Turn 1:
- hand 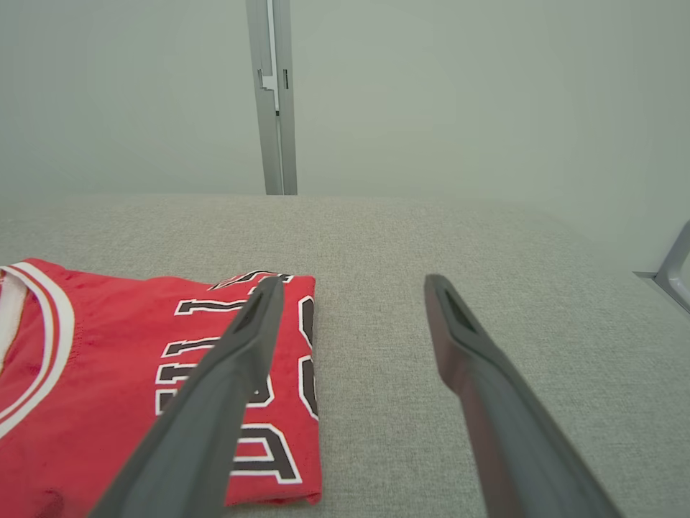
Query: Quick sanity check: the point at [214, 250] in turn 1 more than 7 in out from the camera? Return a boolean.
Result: True
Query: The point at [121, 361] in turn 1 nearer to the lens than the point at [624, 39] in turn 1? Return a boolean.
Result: True
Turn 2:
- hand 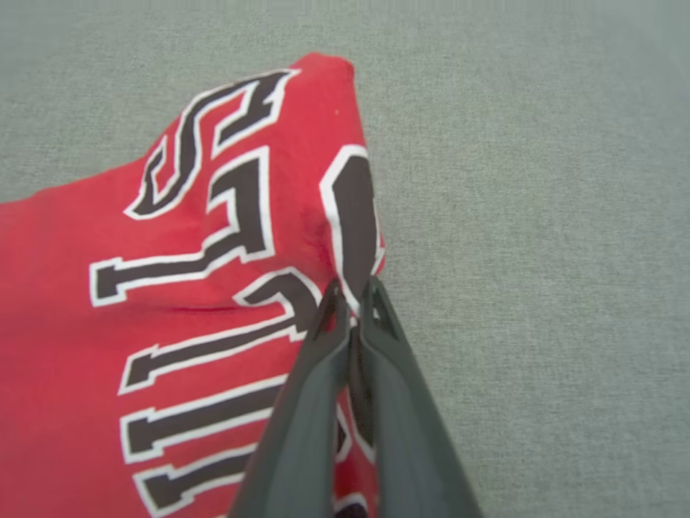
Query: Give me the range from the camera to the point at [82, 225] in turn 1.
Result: ~15.0 in.
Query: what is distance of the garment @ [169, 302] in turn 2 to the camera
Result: ~6.3 in.
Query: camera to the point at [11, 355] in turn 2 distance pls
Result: ~6.0 in.
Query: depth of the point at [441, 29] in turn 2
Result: ~9.6 in.
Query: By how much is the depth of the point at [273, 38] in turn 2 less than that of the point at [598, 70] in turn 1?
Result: 15.2 in.
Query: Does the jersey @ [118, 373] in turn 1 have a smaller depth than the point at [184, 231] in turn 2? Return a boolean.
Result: False
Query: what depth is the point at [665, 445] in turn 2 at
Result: ~5.9 in.
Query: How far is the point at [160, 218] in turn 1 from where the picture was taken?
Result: ~15.9 in.
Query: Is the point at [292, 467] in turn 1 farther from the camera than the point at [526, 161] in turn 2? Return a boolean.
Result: False
